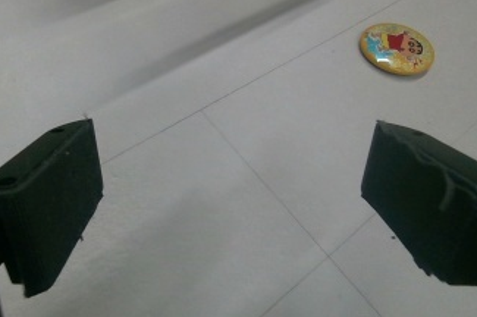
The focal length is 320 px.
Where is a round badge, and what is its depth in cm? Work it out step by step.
Location: (395, 47)
Endpoints: (361, 37), (432, 60)
Size in the image = sqrt((432 - 361)^2 + (60 - 37)^2) = 75 px
True size: about 4.3 cm
Depth = focal length * true size / size in the image = 320 * 4.3 / 75 = 18.3 cm
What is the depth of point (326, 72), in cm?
18.4
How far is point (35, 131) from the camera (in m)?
0.151
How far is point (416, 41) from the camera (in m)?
0.193
